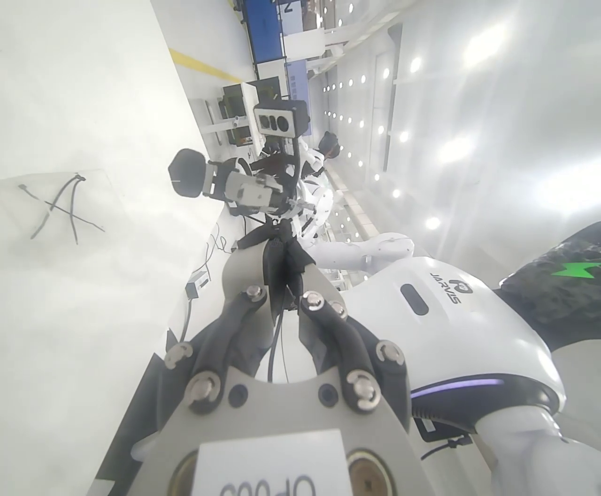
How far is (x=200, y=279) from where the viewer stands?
1.702 metres

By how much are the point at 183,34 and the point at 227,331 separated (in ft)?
9.874

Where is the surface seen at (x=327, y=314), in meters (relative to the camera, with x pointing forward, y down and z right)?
(0.081, 0.026, 0.015)

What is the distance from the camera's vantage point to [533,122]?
2890mm

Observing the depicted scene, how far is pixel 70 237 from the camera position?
26.6 centimetres

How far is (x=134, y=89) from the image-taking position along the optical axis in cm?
42.5

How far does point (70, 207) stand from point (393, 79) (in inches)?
259.57

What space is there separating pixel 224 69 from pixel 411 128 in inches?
158.56

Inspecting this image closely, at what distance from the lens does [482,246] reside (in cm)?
374.2

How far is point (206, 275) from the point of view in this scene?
6.014 feet

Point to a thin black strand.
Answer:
[273, 342]

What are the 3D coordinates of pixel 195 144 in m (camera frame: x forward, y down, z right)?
(0.654, -0.317, -0.292)

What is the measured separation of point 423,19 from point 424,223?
395.3cm

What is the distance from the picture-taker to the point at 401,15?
4425mm

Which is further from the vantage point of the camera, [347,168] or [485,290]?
[347,168]

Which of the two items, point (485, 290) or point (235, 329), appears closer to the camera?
point (235, 329)

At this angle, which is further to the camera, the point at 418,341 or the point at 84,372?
the point at 418,341

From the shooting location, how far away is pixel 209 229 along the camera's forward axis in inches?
25.85
